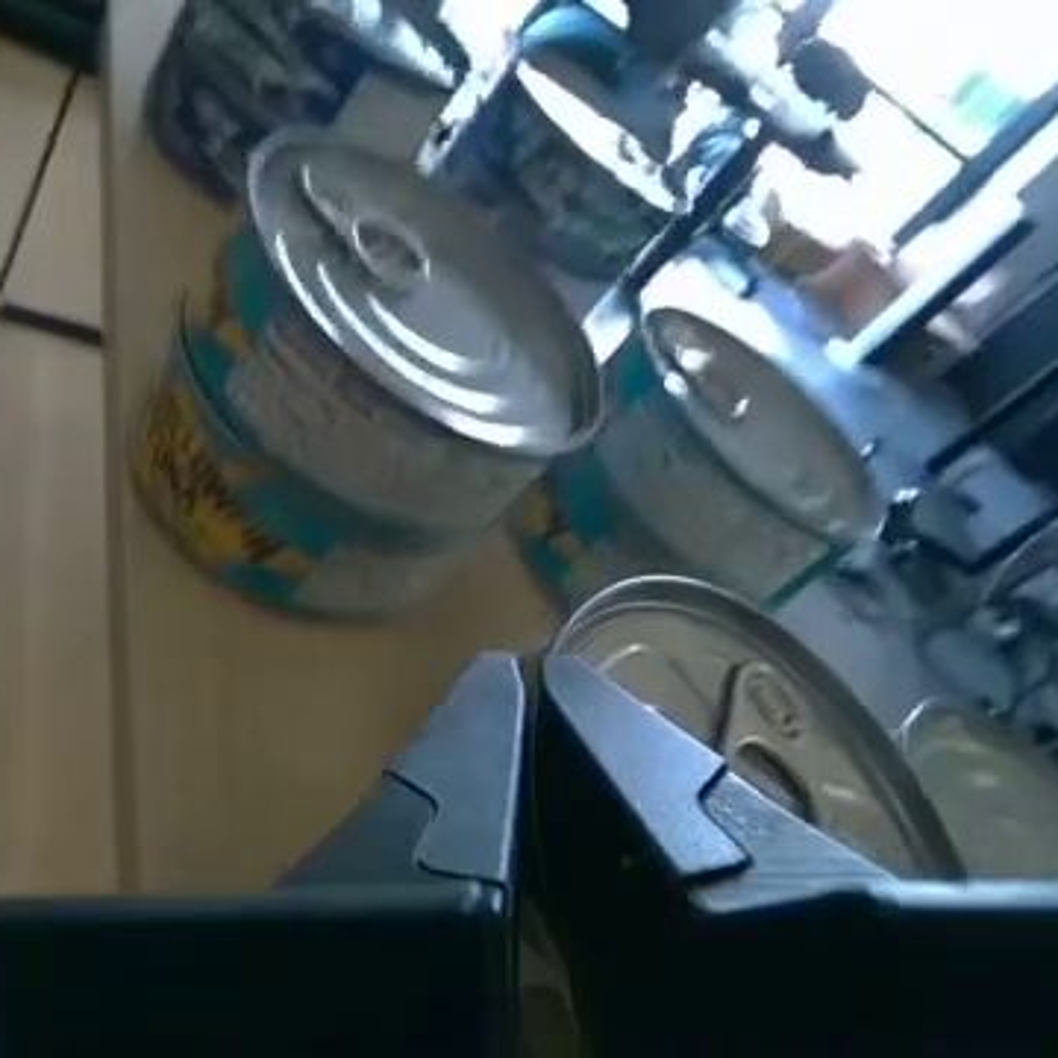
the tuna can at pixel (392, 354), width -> 72 millimetres or so.
